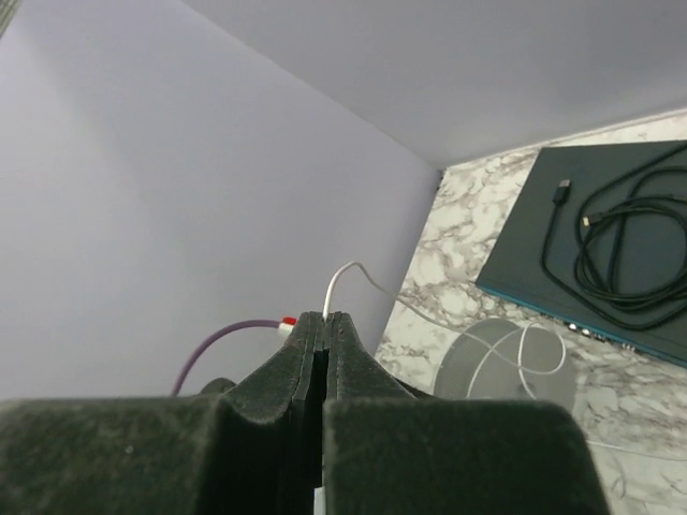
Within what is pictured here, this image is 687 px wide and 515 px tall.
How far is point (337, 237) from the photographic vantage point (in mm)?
1024

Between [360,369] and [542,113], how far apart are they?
0.837 m

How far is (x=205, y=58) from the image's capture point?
879 millimetres

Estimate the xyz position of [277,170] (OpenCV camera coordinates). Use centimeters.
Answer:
(-15.6, -20.3, 95.3)

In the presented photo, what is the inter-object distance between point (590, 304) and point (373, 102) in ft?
2.086

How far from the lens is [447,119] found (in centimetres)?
92.0

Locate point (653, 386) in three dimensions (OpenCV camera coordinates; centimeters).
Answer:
(38.3, 15.8, 51.9)

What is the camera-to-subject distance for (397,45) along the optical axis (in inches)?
29.92

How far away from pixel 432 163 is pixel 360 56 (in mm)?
399

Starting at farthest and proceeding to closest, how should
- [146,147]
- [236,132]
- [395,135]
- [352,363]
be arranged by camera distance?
[395,135]
[236,132]
[146,147]
[352,363]

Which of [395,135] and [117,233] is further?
[395,135]

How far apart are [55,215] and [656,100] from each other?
1038 millimetres

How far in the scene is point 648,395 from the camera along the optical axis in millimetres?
520

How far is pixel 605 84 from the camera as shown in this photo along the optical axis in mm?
659

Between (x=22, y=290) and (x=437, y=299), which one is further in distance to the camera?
(x=437, y=299)

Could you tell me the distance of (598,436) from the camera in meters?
0.548

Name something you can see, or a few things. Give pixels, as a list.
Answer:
- very thin white wire (327, 299)
- translucent whitish round spool (483, 376)

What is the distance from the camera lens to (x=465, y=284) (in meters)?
0.869
